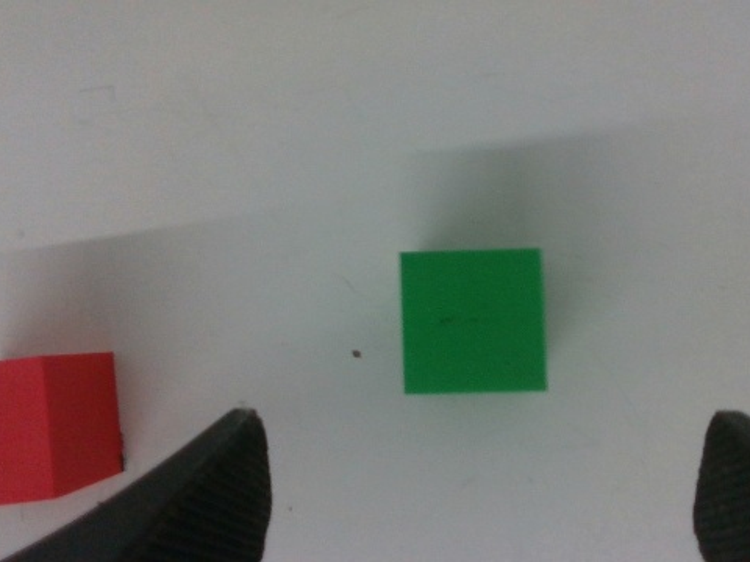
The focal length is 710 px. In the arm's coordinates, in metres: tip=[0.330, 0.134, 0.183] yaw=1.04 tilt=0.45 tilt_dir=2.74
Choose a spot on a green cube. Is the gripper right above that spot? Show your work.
Green cube: at (474, 322)
Going straight down, the gripper lands at: (484, 397)
Gap right in the image: about -0.004 m
Gap up in the image: about 0.029 m
Image right, in the arm's axes = (cos(yaw), sin(yaw)) = (cos(1.04), sin(1.04)) = (0.506, 0.862)
Image up, in the arm's axes = (-sin(yaw), cos(yaw)) = (-0.862, 0.506)
Move = gap right * image right + gap up * image up = -0.004 * (0.506, 0.862) + 0.029 * (-0.862, 0.506) = (-0.027, 0.011) m
Target = tip + move = (0.330, 0.134) + (-0.027, 0.011) = (0.303, 0.145) m
Length of the move = sqrt((-0.027)^2 + 0.011^2) = 0.029 m
Lined up (within 0.02 m)? 0.029 >= 0.02, so no
